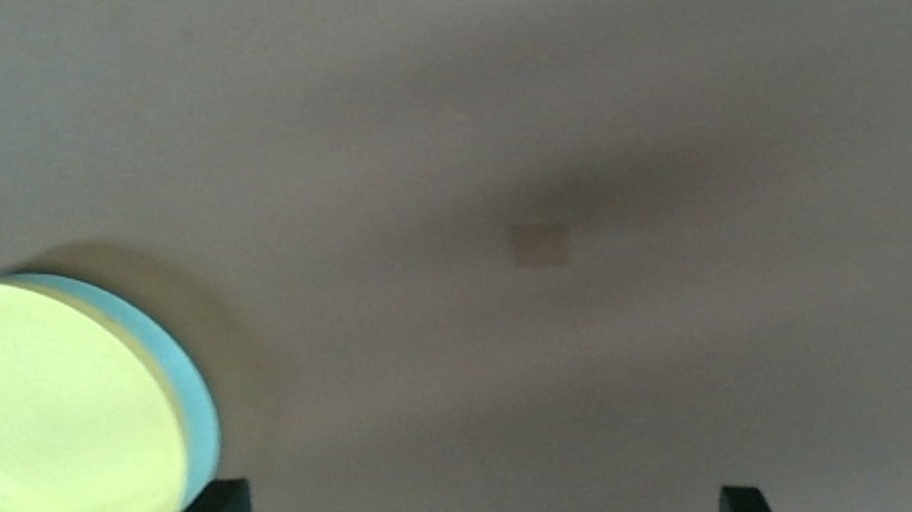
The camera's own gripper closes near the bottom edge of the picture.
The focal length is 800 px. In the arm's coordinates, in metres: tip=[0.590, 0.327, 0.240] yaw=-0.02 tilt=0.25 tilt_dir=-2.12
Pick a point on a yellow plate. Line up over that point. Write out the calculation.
Yellow plate: at (31, 418)
Where the gripper would land: (581, 172)
Error right in the image ≈ -0.310 m
Error up in the image ≈ -0.146 m
Image right, in the arm's axes = (cos(yaw), sin(yaw)) = (cos(-0.02), sin(-0.02)) = (1.000, -0.020)
Image up, in the arm's axes = (-sin(yaw), cos(yaw)) = (0.020, 1.000)
Move = error right * image right + error up * image up = -0.310 * (1.000, -0.020) + (-0.146) * (0.020, 1.000) = (-0.313, -0.140) m
Target = tip + move = (0.590, 0.327) + (-0.313, -0.140) = (0.277, 0.187) m
Length of the move = sqrt((-0.313)^2 + (-0.140)^2) = 0.343 m
Already lined up (within 0.02 m)? 0.343 >= 0.02, so no
